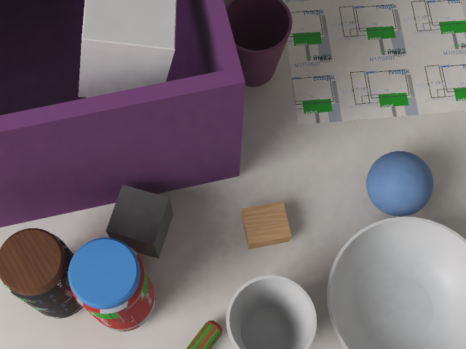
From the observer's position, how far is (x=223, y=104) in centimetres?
59.6

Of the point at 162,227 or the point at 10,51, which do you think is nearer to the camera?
the point at 162,227

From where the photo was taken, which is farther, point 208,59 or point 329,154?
point 329,154

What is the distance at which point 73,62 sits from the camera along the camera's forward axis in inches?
32.06

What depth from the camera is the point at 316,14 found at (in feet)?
2.764

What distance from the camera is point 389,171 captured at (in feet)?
2.334

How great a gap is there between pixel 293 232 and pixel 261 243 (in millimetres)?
40

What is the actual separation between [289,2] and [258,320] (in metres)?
0.371

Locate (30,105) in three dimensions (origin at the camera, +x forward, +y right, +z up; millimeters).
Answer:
(796, -221, 76)

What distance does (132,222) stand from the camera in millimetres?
695

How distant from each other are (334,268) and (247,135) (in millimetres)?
185

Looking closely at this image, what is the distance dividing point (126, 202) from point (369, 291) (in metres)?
0.258

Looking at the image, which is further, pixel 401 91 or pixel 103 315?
pixel 401 91

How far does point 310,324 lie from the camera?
2.121 ft

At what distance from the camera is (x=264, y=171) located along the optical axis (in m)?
0.776

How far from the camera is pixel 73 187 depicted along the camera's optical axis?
69.4 cm

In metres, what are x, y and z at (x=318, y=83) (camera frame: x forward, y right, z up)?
(0.812, 0.096, 0.102)
